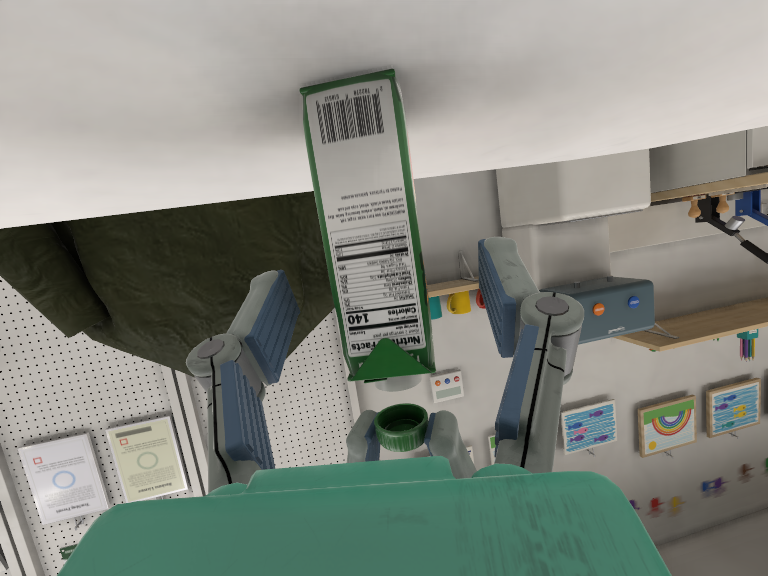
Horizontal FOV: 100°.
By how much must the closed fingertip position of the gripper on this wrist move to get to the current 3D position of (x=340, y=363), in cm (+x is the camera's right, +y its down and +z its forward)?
(-16.8, 29.3, 111.9)

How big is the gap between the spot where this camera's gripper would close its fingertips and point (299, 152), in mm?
103

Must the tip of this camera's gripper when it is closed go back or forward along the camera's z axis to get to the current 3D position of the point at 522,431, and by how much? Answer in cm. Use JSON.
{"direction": "back", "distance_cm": 6.5}

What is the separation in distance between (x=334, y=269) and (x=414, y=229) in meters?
0.032

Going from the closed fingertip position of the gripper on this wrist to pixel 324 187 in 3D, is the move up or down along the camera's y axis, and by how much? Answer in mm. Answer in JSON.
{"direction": "up", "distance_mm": 36}

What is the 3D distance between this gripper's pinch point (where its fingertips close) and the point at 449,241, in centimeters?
122.3

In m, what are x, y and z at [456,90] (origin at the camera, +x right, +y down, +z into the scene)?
(0.030, -0.080, 0.130)

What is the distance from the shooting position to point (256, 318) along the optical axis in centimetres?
10.6

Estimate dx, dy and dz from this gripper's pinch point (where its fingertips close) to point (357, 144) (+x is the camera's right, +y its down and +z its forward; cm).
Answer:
(-0.8, -4.9, -1.8)

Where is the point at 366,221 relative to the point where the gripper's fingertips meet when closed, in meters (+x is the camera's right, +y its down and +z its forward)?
(-0.005, -0.024, -0.015)

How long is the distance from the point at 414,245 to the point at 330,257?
3.0cm

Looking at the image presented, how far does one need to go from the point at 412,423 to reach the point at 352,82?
0.155 m

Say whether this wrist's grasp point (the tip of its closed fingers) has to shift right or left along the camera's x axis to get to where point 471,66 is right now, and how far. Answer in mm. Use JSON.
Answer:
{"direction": "right", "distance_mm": 32}

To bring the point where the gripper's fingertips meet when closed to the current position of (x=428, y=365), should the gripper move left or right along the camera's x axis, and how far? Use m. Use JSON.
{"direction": "right", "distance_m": 0.018}

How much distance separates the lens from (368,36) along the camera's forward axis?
8.9cm

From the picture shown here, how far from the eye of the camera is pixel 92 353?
1.093 meters

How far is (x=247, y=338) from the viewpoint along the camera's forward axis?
0.098 m

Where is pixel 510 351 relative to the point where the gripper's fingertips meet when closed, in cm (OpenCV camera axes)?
(4.0, 1.9, -2.8)

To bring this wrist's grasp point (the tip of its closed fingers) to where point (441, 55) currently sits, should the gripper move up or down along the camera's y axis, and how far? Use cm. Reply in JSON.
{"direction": "up", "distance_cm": 7.5}

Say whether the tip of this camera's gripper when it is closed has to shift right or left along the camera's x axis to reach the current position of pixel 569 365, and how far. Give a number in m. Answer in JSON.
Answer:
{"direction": "right", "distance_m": 0.051}
